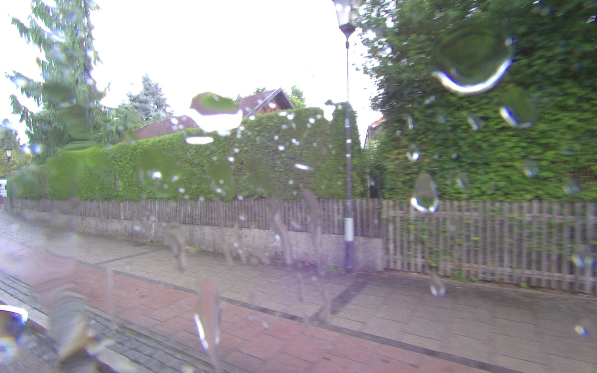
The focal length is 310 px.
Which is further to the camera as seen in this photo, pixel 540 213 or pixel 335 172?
pixel 335 172

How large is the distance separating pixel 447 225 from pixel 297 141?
261cm

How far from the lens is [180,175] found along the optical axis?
7244 mm

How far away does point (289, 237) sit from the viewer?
5467mm

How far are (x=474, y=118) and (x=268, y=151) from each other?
3253 mm

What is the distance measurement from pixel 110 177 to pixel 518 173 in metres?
9.86

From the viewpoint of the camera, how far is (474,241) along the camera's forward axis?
3902 millimetres

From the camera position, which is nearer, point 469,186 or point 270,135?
point 469,186

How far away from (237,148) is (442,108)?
3692 mm

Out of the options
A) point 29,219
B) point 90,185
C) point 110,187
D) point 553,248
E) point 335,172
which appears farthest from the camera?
point 29,219

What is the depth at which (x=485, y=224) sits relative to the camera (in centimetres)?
384

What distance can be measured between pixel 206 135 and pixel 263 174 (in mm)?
1908

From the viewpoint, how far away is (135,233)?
829 centimetres

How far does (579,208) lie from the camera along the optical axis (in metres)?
3.46

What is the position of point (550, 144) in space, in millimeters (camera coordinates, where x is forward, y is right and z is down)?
(3581, 2942, -471)

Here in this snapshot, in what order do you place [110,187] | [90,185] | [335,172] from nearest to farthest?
[335,172], [110,187], [90,185]

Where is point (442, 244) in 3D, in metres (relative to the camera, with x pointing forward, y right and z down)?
(4.09, 1.93, 0.75)

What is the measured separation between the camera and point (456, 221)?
13.1 feet

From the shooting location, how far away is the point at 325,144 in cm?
494

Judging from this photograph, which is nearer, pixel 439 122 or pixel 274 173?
pixel 439 122

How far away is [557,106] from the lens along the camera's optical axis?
11.6 ft

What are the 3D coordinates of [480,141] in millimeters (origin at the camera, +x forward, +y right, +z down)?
(3930, 2322, -558)

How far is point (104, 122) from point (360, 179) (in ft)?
50.0
